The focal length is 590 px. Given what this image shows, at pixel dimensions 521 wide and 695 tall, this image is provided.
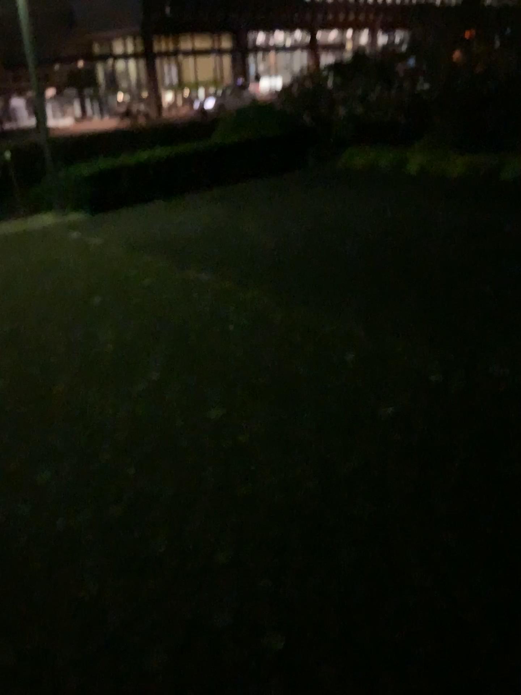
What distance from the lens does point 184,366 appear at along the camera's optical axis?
368cm

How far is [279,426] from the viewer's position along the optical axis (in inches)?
118

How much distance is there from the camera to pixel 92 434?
305 cm

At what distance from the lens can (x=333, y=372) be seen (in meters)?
3.48

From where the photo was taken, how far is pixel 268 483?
8.56ft

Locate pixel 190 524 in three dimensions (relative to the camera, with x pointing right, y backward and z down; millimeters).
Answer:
(-285, -2414, 755)

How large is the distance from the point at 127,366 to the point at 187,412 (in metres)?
0.73

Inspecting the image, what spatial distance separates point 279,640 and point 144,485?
3.29ft

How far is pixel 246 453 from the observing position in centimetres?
282

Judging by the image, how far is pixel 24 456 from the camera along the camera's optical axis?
2922 millimetres

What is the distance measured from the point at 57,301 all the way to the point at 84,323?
2.23 ft

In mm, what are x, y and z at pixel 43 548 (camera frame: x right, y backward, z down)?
(-859, -2342, 829)

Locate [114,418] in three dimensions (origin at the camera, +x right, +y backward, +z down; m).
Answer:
(-0.79, -3.18, 0.42)

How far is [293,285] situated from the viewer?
193 inches

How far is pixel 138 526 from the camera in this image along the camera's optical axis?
7.95 ft
